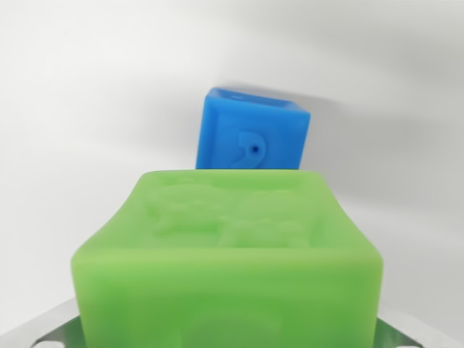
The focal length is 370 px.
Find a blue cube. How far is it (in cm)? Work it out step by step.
Pixel: (250, 132)
Opposite edges: (201, 127), (303, 141)
Apparent size = sqrt((303 - 201)**2 + (141 - 127)**2) = 103 px
Actual size ~ 5.3 cm
Depth = focal length * actual size / apparent size = 370 * 5.3 / 103 = 19.0 cm
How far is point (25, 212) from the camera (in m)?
0.25
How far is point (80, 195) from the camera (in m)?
0.25
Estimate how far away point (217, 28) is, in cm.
22.1
